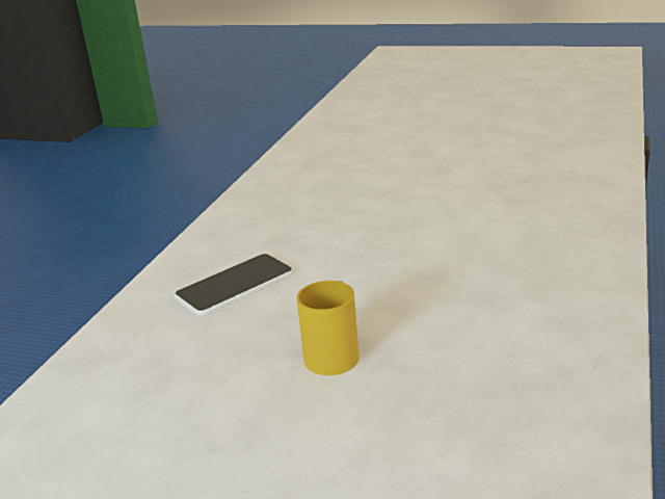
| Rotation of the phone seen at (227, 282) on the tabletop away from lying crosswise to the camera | 39° |
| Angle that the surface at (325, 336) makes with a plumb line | 0° |
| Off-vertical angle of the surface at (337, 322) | 0° |
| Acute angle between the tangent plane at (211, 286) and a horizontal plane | 0° |
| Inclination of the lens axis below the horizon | 28° |
